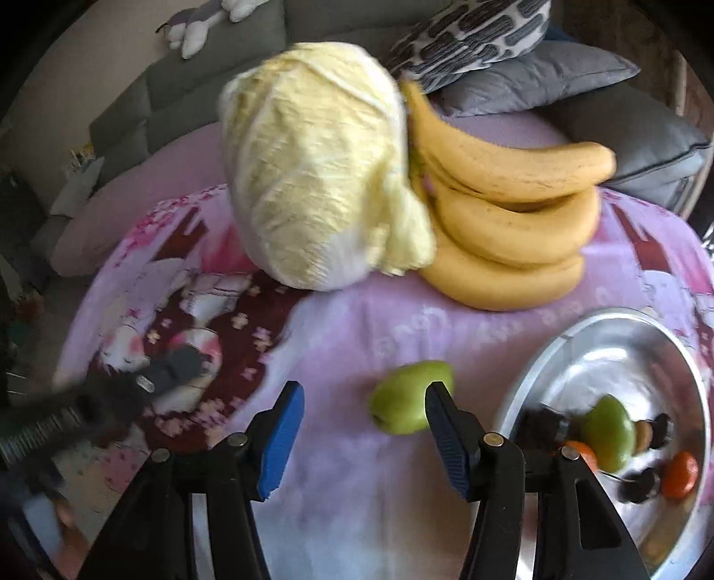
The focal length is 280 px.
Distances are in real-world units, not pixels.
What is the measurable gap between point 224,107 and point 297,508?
222mm

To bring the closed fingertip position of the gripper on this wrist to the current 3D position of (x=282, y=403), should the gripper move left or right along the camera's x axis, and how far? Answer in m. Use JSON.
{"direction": "left", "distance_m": 0.032}

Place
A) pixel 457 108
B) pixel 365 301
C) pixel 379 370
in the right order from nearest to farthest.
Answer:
1. pixel 379 370
2. pixel 365 301
3. pixel 457 108

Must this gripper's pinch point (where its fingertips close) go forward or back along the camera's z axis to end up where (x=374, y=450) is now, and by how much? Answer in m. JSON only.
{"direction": "forward", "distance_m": 0.022}

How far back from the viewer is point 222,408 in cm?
18.0

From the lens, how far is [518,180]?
13.1cm

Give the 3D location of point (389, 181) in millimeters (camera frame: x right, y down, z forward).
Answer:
(12, -59, 112)

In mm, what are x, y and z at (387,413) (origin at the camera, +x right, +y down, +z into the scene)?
(13, 52, 137)

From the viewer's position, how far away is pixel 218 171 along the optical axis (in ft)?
1.470

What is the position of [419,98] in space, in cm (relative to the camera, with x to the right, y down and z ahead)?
(3.4, -12.7, 12.2)

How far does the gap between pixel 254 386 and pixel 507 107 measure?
536 mm

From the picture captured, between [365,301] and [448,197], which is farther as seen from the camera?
[365,301]

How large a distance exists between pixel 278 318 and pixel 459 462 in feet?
0.574

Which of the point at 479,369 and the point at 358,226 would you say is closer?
the point at 358,226

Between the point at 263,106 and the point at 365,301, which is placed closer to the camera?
the point at 263,106

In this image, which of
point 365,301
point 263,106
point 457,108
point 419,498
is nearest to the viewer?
point 263,106

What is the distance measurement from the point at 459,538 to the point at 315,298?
20.1 centimetres

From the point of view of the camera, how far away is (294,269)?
17.3 cm

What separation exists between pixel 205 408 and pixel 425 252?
0.634ft

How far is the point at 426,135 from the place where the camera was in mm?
130

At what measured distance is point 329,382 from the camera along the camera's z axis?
179 millimetres

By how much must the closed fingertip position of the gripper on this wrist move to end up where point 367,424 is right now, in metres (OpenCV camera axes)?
(0.002, 0.032, 0.032)

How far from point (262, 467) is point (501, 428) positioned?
0.368ft

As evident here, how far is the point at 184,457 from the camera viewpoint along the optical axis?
0.066 m

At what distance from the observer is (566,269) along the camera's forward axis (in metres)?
0.169

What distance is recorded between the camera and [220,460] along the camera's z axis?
6.4cm

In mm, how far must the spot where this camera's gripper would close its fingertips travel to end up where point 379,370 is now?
49
